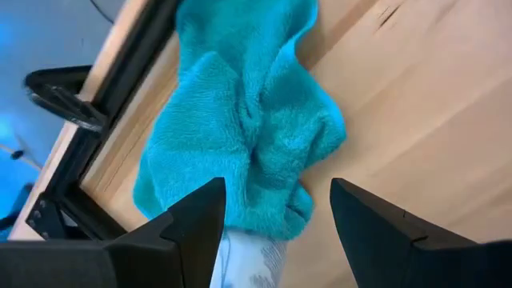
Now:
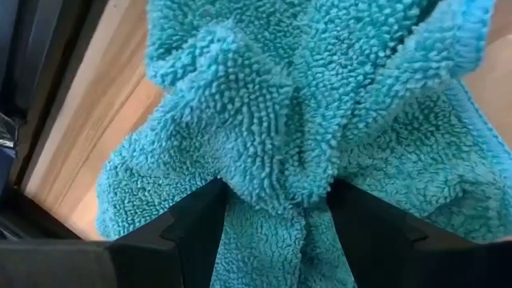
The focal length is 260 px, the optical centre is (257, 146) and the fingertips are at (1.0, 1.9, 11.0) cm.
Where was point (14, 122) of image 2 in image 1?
[101, 118]
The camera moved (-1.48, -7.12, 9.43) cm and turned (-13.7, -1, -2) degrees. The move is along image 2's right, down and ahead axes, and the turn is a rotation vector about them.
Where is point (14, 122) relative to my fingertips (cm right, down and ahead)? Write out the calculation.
Same point in image 1: (101, 118)
Lens distortion: small
Corrected for the turn = (101, 118) rotated by (13.7, 1, 2) degrees = (100, 47)
Shift in x = 100 - 14 = 86 px
Pixels from centre = 100 - 257 = -157 px
Depth = (focal length * move right - pixels from centre * move ahead) / shift = (260 * (-1.48) - (-157) * 9.43) / 86 = (-384.8 - (-1480.51)) / 86 = 1095.71 / 86 = 12.7 cm
Right of the camera: about -12.1 cm
Down from the camera: about -1.2 cm
From the fingertips = (right, down, depth) - fingertips = (-12.1, -1.2, 12.7) - (1.0, 1.9, 11.0) = (-13.1, -3.1, 1.7) cm
Between the fingers? no
